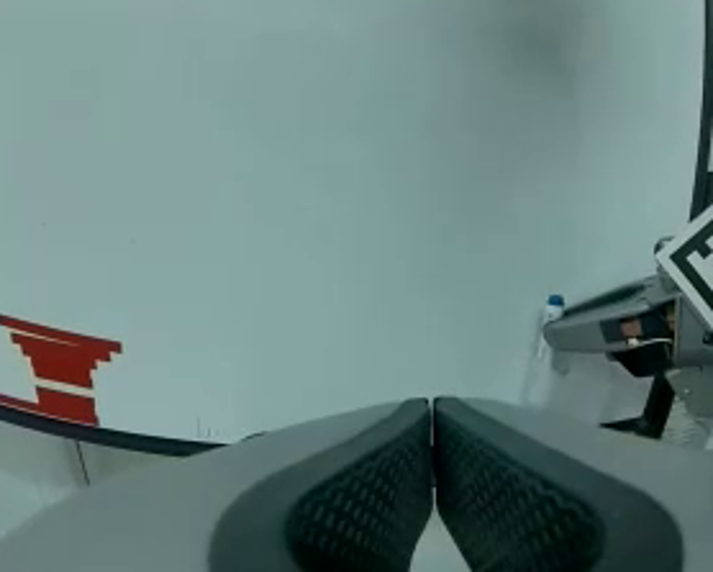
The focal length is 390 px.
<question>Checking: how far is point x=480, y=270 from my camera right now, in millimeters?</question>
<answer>337 mm.</answer>
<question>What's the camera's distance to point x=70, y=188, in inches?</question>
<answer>11.1 in.</answer>
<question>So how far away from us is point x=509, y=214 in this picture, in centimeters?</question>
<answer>32.4 cm.</answer>
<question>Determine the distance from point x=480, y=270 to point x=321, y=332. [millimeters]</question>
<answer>151 mm.</answer>
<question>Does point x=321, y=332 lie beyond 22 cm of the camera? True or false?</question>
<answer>True.</answer>
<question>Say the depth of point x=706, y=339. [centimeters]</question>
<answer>19.9 cm.</answer>
